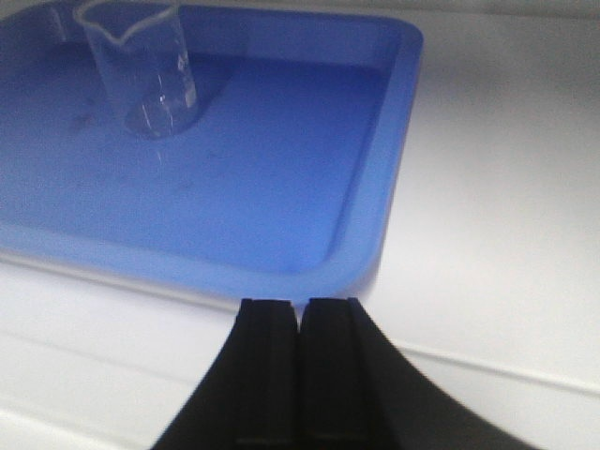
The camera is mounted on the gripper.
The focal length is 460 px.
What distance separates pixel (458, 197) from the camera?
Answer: roughly 246 mm
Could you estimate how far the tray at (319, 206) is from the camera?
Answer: roughly 241 mm
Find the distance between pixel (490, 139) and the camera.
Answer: roughly 284 mm
